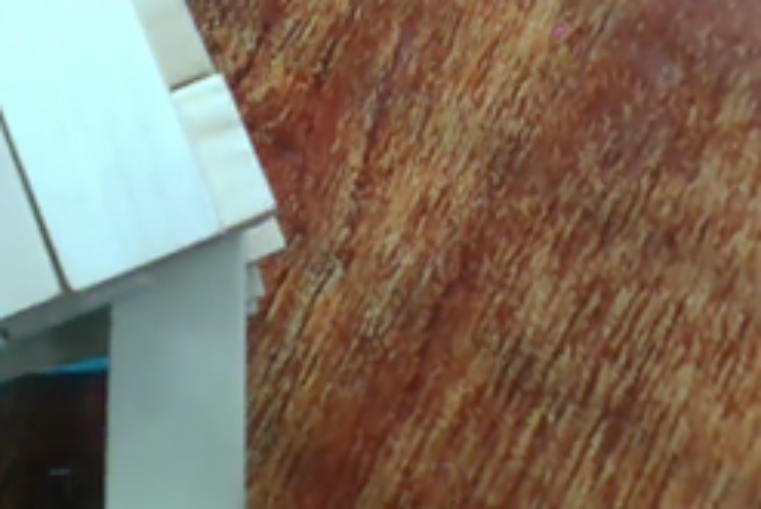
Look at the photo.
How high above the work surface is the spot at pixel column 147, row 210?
Approximately 102 millimeters.
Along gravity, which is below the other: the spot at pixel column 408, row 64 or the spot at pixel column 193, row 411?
The spot at pixel column 408, row 64.
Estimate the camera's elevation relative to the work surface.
Approximately 314 millimeters.
